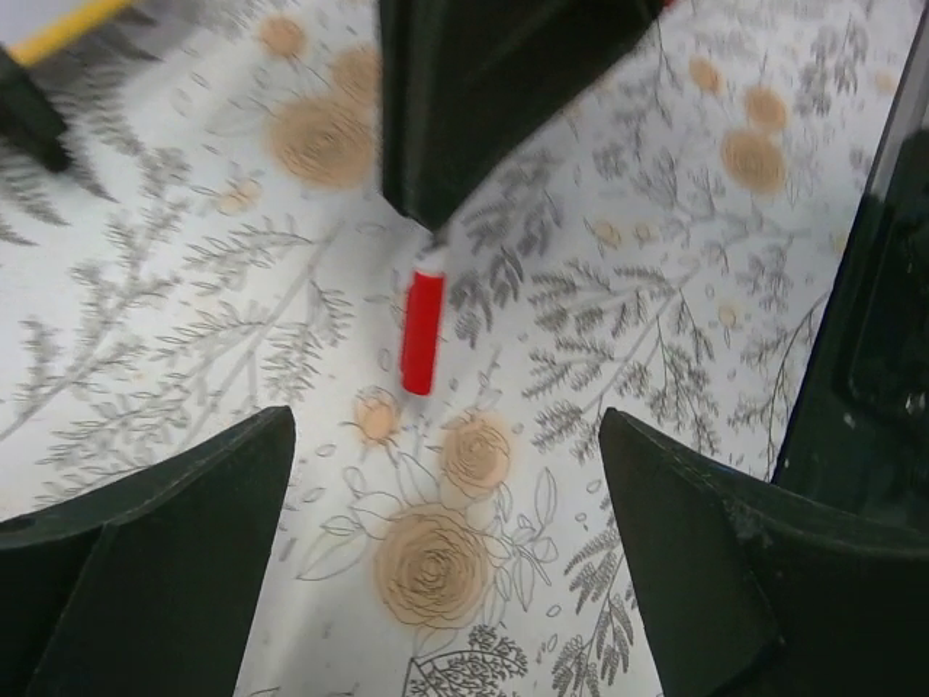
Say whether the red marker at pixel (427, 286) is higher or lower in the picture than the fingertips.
higher
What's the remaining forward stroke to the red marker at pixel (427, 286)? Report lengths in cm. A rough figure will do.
5
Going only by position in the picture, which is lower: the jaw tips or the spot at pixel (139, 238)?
the jaw tips
